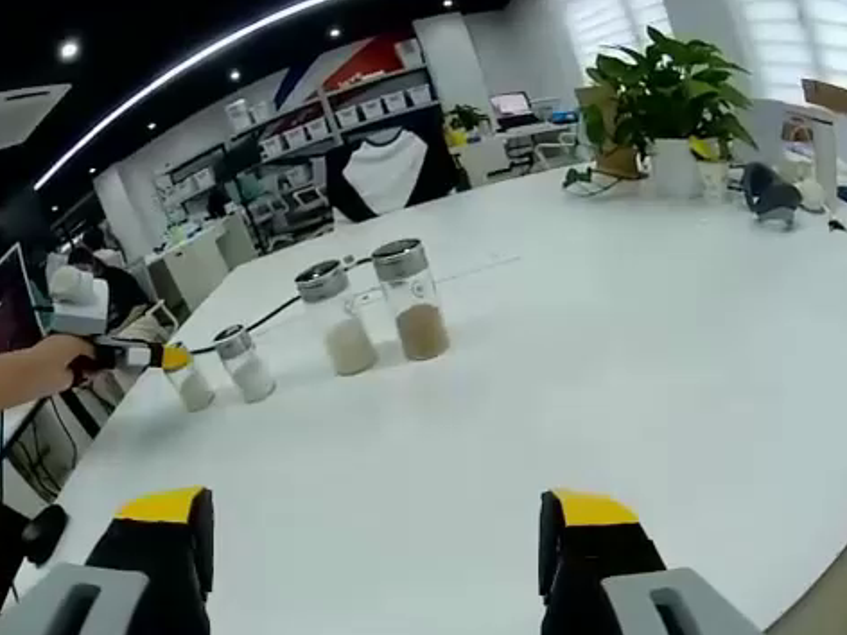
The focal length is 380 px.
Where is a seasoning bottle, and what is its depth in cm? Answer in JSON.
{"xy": [399, 262], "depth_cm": 37.0}
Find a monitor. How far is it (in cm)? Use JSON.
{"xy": [506, 103], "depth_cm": 278.8}
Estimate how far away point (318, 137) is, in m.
4.65
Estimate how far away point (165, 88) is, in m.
3.77
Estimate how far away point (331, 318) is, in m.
0.41
